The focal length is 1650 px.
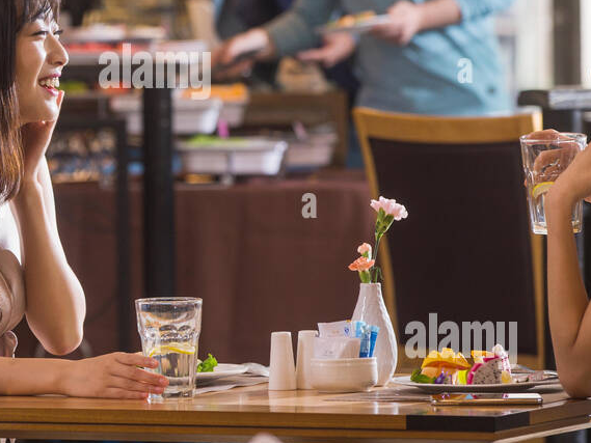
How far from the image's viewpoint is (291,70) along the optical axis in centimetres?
622

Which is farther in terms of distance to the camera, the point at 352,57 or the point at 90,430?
the point at 352,57

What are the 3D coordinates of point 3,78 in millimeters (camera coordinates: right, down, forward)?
(-442, -216, 2477)

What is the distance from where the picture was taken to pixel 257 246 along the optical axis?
174 inches

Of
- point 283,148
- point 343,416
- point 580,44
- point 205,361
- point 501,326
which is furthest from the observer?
point 580,44

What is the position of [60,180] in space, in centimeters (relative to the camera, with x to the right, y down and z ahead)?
(-64, -11, 447)

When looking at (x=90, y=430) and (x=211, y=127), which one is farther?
(x=211, y=127)

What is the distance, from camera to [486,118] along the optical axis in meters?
3.69

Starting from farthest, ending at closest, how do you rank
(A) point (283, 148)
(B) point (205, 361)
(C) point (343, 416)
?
(A) point (283, 148) > (B) point (205, 361) > (C) point (343, 416)

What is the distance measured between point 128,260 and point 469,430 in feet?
7.79

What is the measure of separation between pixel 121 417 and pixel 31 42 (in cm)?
68

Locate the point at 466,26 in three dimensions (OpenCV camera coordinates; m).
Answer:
(0.48, -0.55, 4.65)

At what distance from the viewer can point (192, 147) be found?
4.46 metres

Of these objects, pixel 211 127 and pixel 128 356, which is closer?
pixel 128 356

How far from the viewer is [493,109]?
4730 mm

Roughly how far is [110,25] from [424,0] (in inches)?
42.3

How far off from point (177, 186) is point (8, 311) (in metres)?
1.89

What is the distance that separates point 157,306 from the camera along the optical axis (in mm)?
2277

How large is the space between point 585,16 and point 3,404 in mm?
7133

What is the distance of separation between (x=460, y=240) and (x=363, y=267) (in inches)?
54.5

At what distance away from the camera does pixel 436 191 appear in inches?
148

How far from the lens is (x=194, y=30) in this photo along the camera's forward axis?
5.81 meters

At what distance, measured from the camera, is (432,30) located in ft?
15.1
